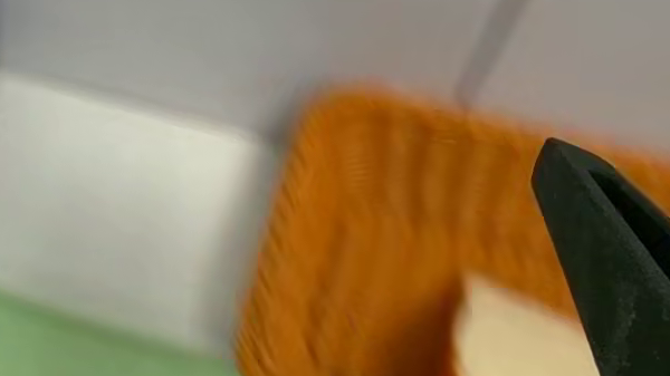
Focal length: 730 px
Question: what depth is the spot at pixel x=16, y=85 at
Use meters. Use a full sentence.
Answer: The camera is separated from the spot at pixel x=16, y=85 by 0.512 meters.

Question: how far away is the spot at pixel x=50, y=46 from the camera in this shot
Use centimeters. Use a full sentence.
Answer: The distance from the camera to the spot at pixel x=50, y=46 is 47.6 centimeters.

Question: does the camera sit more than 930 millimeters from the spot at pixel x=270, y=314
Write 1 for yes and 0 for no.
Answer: 0

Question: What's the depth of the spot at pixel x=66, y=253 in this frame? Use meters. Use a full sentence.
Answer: Looking through the camera, the spot at pixel x=66, y=253 is about 0.456 meters away.

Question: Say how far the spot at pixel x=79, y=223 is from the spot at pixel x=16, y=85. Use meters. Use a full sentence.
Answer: The segment joining the spot at pixel x=79, y=223 and the spot at pixel x=16, y=85 has a length of 0.130 meters.

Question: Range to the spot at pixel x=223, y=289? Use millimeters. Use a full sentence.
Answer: From the viewpoint of this photo, the spot at pixel x=223, y=289 is 462 millimeters away.

